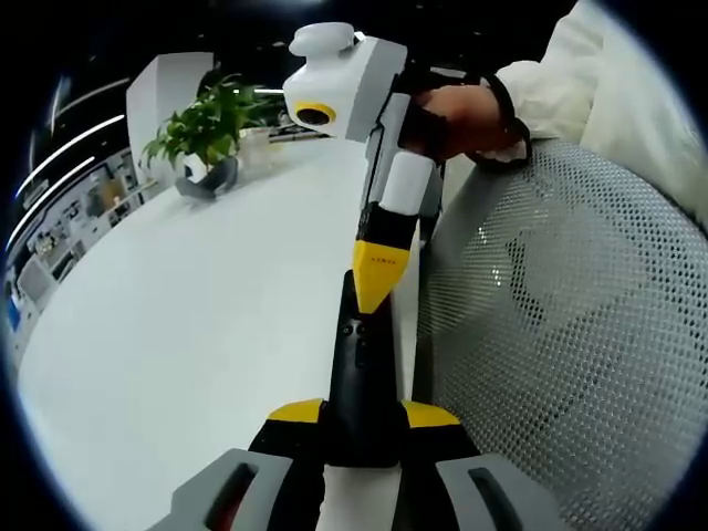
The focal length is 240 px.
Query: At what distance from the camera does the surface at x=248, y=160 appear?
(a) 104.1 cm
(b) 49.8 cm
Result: b
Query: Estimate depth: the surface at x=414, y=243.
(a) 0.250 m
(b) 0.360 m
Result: a
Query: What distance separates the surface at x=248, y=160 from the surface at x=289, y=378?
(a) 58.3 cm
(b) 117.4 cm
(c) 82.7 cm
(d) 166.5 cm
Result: a
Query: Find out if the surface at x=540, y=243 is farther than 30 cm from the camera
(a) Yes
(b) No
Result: b
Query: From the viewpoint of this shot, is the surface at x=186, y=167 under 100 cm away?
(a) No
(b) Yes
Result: b
